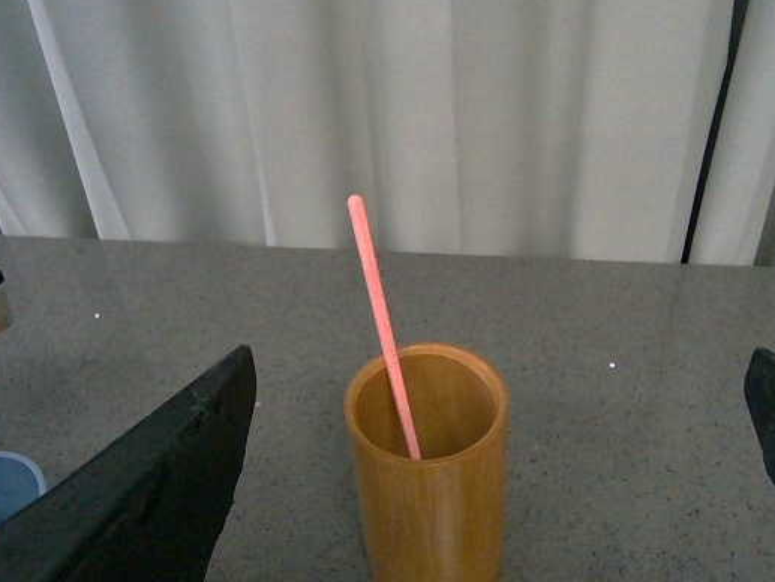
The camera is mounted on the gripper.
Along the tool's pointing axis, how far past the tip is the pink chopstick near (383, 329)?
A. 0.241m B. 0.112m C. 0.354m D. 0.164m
D

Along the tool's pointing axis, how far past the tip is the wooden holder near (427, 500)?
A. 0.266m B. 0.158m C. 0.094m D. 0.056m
C

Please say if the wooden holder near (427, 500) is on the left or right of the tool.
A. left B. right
A

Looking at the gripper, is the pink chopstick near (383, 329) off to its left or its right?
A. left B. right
A

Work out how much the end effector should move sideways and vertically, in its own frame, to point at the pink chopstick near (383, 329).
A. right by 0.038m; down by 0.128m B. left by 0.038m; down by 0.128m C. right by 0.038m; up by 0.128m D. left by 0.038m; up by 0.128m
B

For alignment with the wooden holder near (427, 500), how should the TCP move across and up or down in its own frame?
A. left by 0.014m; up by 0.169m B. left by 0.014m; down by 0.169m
B

